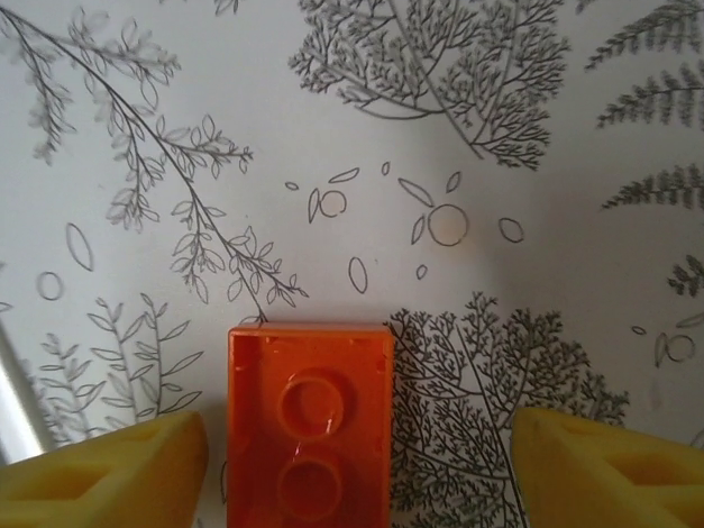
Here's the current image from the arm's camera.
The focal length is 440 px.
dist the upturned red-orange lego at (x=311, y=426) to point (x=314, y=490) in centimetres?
1.3
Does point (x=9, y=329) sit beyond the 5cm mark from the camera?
Yes
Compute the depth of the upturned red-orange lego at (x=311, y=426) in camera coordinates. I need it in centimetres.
8.8
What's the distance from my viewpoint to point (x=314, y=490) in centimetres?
8.8
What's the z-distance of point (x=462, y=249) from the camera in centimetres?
9.6
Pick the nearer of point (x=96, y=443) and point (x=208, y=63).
point (x=96, y=443)
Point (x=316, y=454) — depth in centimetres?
8.8
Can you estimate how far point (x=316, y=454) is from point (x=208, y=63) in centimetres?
8.7
